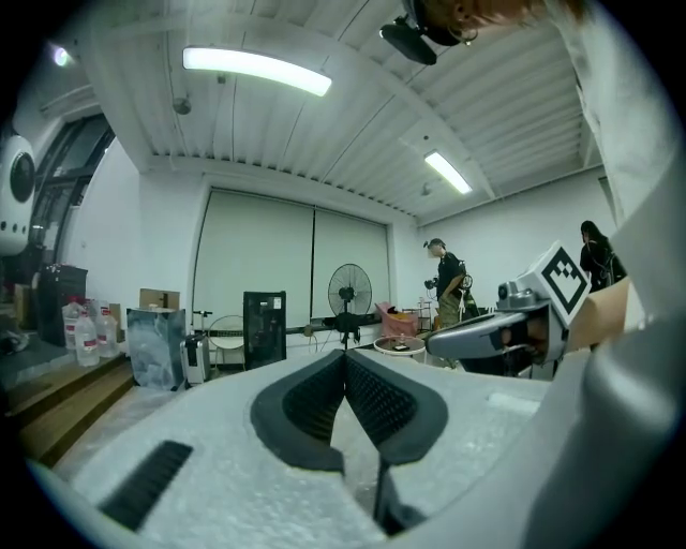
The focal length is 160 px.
d_depth(the spot at (309,264), the spot at (207,361))	140 centimetres
farther one between the spot at (353,228) and the spot at (227,299)	the spot at (353,228)
viewer distance to the spot at (393,226)	358 centimetres
distance the spot at (227,299) to the spot at (207,361)	93 centimetres
depth to the spot at (215,238)	204 centimetres
3D dist the spot at (393,226) to the spot at (309,264)	216 centimetres
depth reading for the spot at (242,267)	221 centimetres
